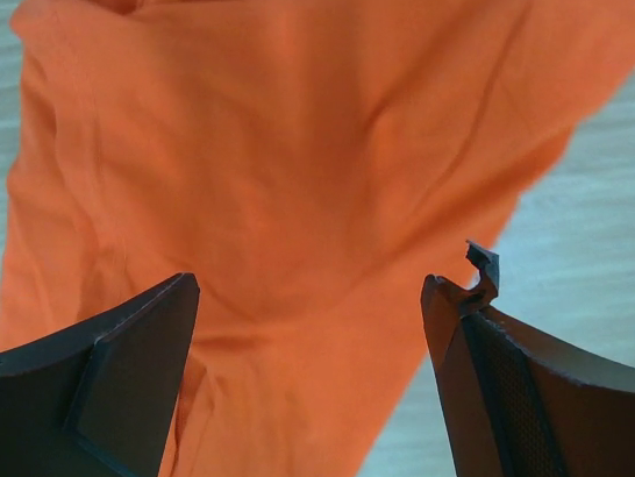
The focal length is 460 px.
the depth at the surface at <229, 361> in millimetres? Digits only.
239

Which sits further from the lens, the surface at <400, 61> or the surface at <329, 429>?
surface at <329, 429>

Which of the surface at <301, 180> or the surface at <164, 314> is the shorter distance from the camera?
surface at <164, 314>

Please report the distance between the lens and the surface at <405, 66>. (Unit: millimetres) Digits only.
196

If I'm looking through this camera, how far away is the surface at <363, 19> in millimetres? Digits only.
191

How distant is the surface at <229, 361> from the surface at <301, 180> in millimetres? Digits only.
103

